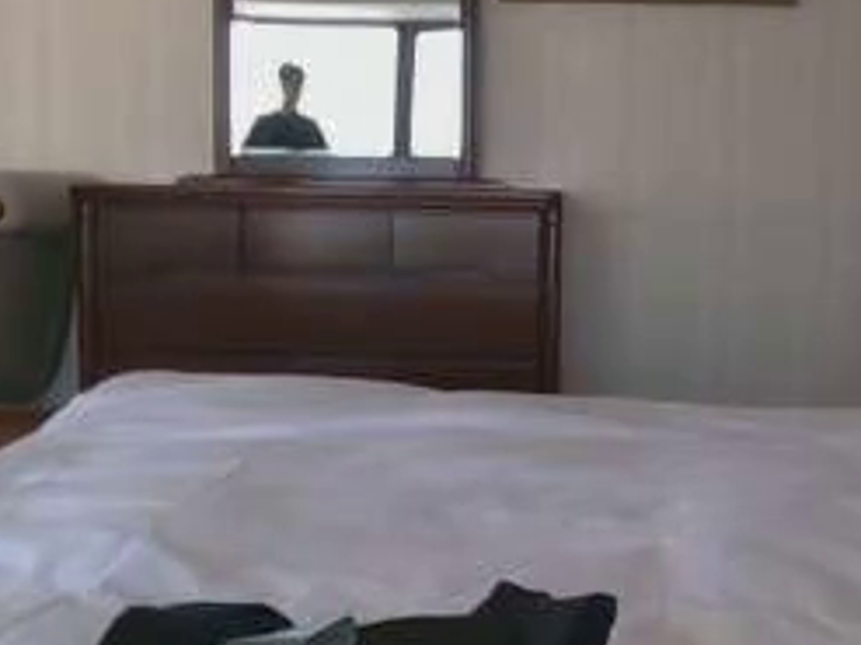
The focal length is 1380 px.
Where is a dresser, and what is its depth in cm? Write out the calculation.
Pixel: (423, 284)
Endpoints: (80, 279), (554, 287)
Apparent size = sqrt((554 - 80)^2 + (287 - 279)^2) = 474 px
True size ≈ 110.5 cm
Depth = focal length * true size / apparent size = 1380 * 110.5 / 474 = 321.7 cm
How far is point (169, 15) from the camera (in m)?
3.601
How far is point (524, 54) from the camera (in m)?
3.630
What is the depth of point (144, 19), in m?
3.601
